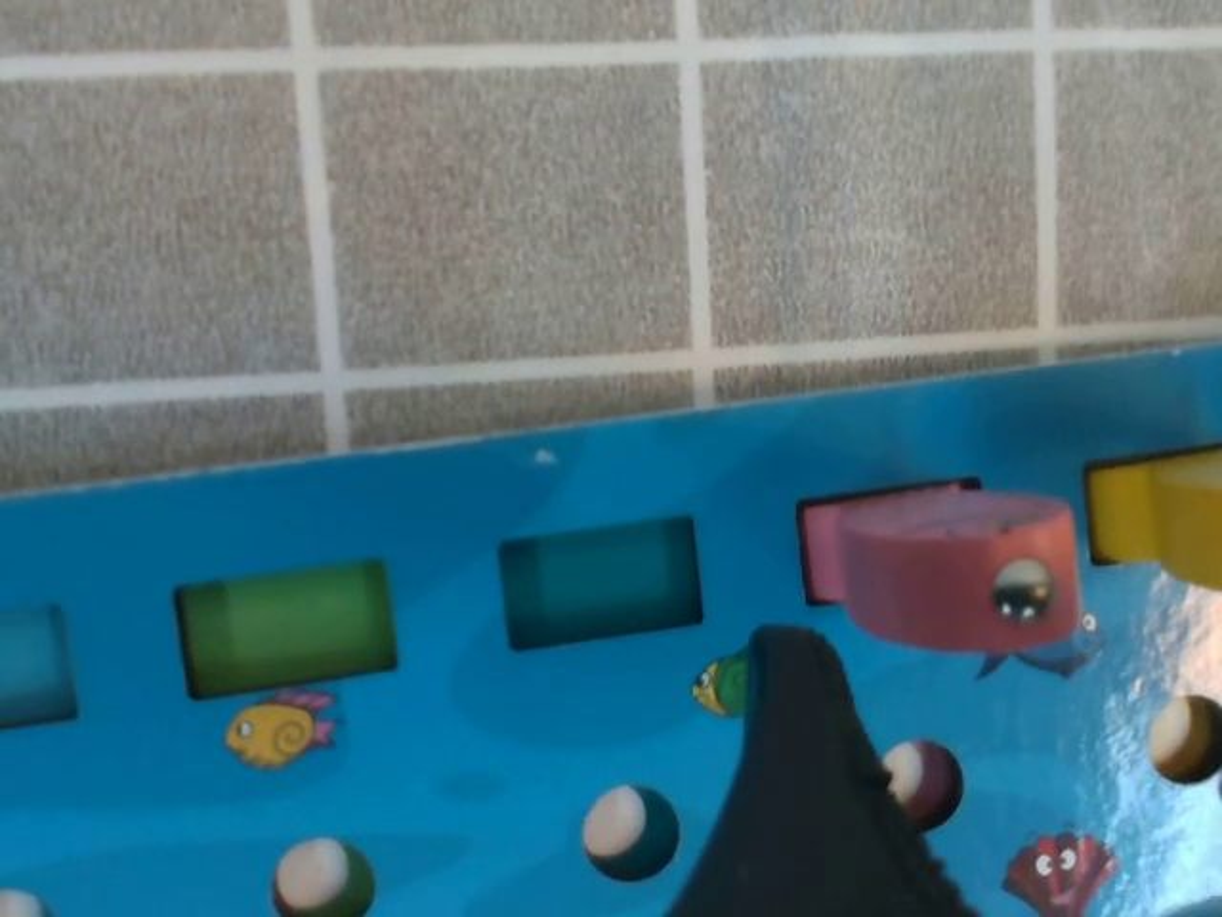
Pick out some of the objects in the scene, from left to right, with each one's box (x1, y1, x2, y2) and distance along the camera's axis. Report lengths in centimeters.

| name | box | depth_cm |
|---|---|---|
| blue wooden puzzle board | [0, 348, 1222, 917] | 14.9 |
| pink wooden block | [804, 489, 1081, 653] | 12.1 |
| yellow wooden block | [1086, 447, 1222, 590] | 14.5 |

